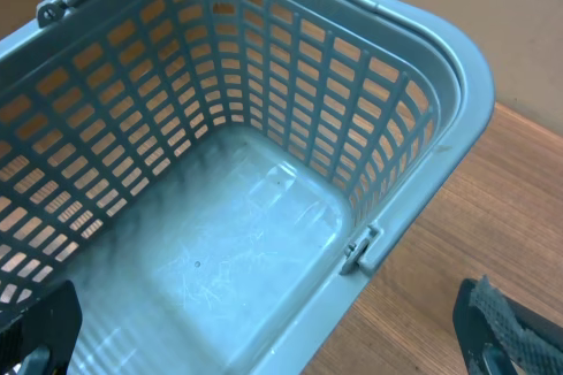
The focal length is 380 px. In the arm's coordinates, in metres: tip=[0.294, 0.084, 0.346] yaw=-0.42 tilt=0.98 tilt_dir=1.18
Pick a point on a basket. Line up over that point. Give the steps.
Basket: at (188, 152)
Where the gripper would land: (273, 336)
Offset right in the image ≈ -0.120 m
Offset up in the image ≈ 0.246 m
Image right, in the arm's axes = (cos(yaw), sin(yaw)) = (cos(-0.42), sin(-0.42)) = (0.913, -0.408)
Image up, in the arm's axes = (-sin(yaw), cos(yaw)) = (0.408, 0.913)
Move = offset right * image right + offset up * image up = -0.120 * (0.913, -0.408) + 0.246 * (0.408, 0.913) = (-0.009, 0.274) m
Target = tip + move = (0.294, 0.084) + (-0.009, 0.274) = (0.285, 0.358) m
Length of the move = sqrt((-0.009)^2 + 0.274^2) = 0.274 m
Lined up to begin with (within 0.02 m)? 0.274 >= 0.02, so no
